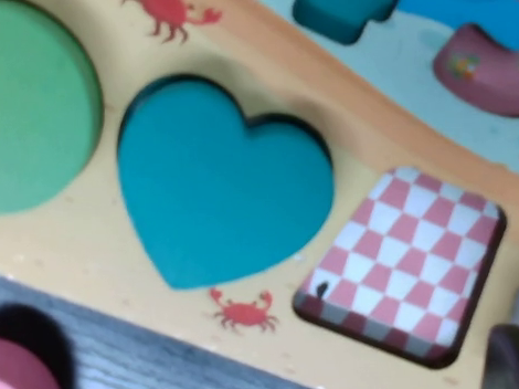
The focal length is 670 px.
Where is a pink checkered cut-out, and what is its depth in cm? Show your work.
Position in the image: (399, 270)
Opposite edges: (366, 339), (436, 178)
Size in pixels = √((436 − 366)² + (339 − 178)²) = 176 px
Actual size ≈ 3.5 cm
Distance from the camera = focal length × actual size / size in pixels = 670 × 3.5 / 176 = 13.3 cm
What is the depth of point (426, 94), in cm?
11.3
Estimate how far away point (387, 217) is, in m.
0.124
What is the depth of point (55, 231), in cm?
11.9
